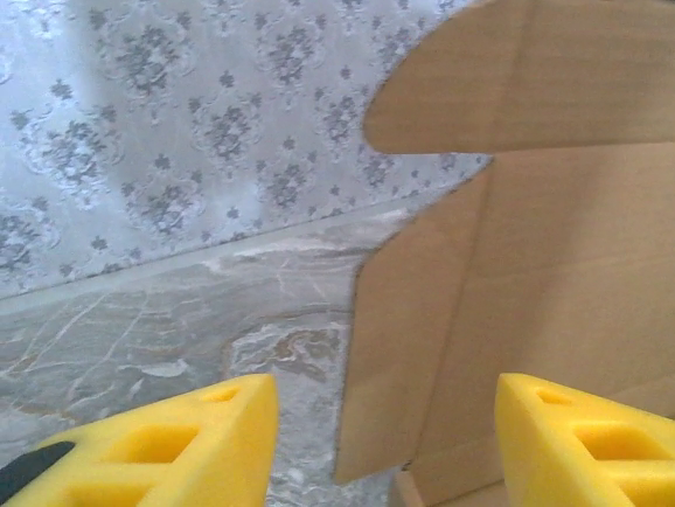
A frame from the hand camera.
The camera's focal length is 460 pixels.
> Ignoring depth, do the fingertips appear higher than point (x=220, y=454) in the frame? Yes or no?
Yes
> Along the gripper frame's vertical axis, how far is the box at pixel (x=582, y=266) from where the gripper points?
Down by 2.5 centimetres
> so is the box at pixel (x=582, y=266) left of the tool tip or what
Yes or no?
No
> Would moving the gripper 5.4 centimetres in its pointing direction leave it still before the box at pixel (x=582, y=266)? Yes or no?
Yes
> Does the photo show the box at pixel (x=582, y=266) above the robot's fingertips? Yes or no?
Yes
